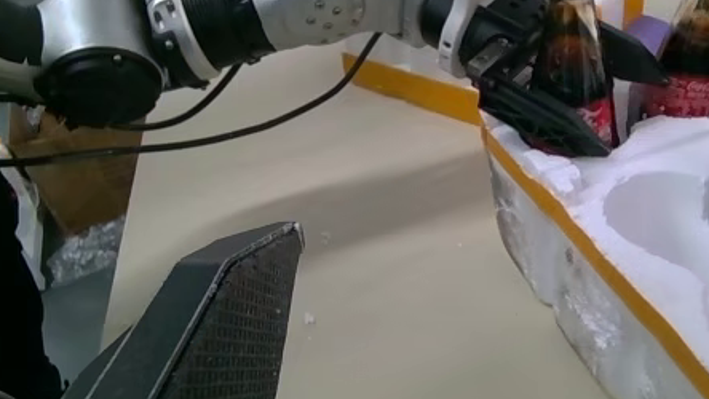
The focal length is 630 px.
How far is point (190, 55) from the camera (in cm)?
37.5
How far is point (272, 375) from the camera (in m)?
0.087
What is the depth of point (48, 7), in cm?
35.7
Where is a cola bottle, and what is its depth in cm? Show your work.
Location: (569, 72)
Endpoints: (536, 61), (601, 54)
Apparent size = √((601 - 536)² + (61 - 54)²) = 65 px
Physical size ≈ 3.5 cm
Distance = focal length · physical size / apparent size = 630 · 3.5 / 65 = 33.9 cm
